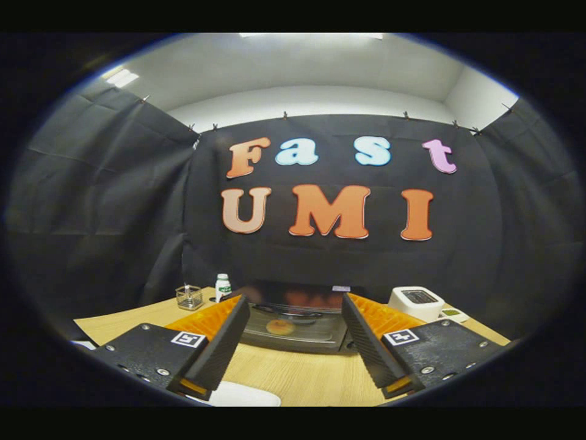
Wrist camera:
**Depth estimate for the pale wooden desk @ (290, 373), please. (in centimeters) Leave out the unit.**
31.4

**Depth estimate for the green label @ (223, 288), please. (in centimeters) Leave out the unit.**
61.5

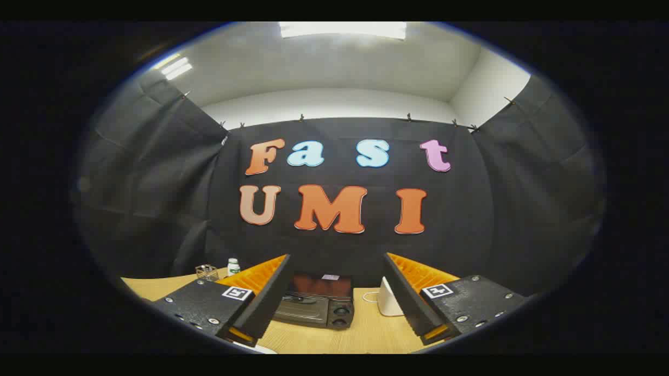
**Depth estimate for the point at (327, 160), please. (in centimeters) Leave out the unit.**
103.9

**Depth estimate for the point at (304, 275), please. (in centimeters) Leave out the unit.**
54.9

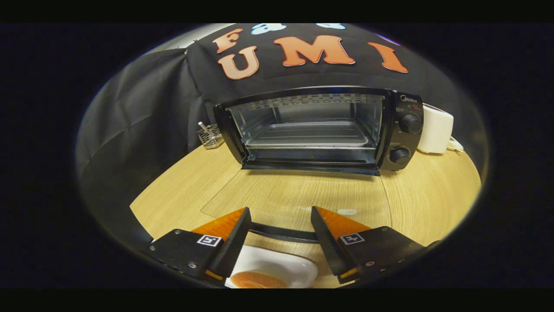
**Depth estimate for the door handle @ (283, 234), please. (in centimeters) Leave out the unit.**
15.6

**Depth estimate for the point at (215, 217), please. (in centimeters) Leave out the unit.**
23.9

